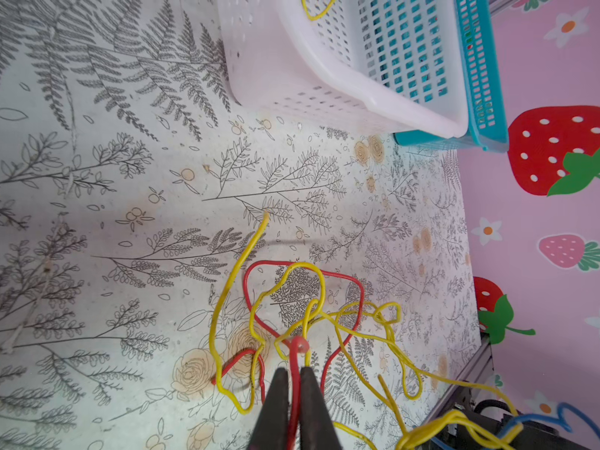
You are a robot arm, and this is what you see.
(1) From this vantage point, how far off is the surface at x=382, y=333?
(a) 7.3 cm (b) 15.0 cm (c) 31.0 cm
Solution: (c) 31.0 cm
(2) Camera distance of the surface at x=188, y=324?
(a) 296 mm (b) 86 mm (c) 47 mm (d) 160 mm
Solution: (d) 160 mm
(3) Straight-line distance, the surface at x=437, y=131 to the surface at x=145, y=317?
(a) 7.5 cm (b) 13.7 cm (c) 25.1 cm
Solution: (c) 25.1 cm
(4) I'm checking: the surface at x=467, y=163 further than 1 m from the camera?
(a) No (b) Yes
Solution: (a) No
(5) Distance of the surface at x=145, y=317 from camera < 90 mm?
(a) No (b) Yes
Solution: (a) No
